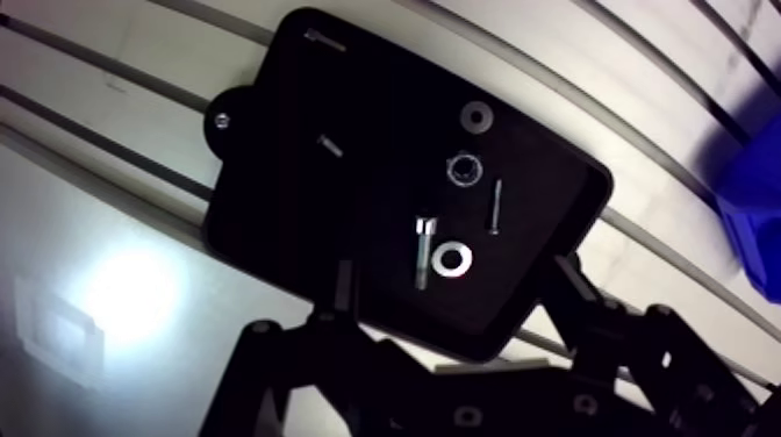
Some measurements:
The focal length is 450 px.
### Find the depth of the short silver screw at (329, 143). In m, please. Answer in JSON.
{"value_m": 0.233}

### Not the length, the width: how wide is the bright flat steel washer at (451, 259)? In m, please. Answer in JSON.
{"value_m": 0.024}

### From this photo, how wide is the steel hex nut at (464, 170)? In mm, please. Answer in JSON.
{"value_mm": 20}

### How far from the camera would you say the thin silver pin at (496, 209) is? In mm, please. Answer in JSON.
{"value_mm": 245}

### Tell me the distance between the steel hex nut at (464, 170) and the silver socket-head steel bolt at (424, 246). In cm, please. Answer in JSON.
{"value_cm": 4.9}

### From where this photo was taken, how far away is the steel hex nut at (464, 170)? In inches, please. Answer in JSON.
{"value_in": 9.3}

